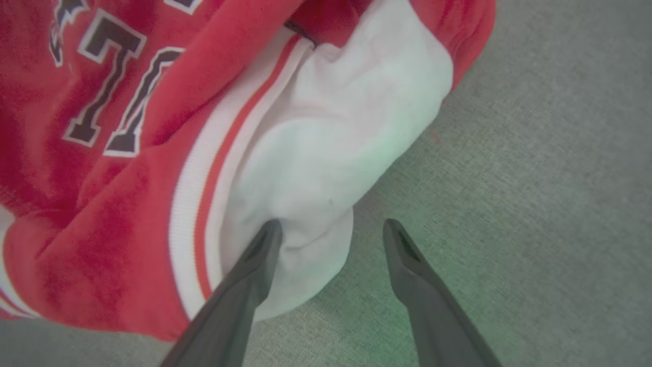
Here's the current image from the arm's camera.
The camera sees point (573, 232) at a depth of 12.0 cm.
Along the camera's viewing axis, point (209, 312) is 6.3 cm out.
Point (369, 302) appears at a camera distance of 12.2 cm.
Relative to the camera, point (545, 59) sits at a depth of 12.6 cm.
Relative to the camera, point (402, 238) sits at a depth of 9.2 cm.
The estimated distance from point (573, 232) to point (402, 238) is 9.8 cm.
